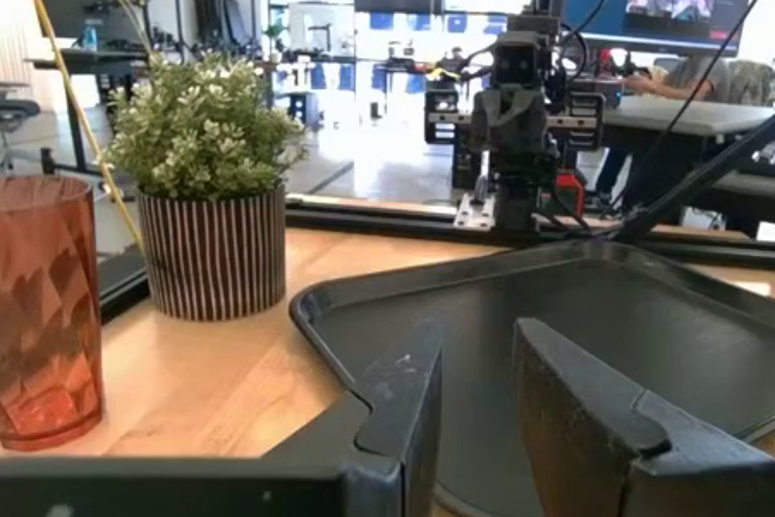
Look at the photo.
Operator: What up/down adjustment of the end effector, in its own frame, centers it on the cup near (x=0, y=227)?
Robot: down: 1.2 inches
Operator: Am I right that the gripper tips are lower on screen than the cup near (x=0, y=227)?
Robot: yes
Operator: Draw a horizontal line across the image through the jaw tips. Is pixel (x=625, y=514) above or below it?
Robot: below
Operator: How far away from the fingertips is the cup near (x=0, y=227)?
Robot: about 11.9 inches
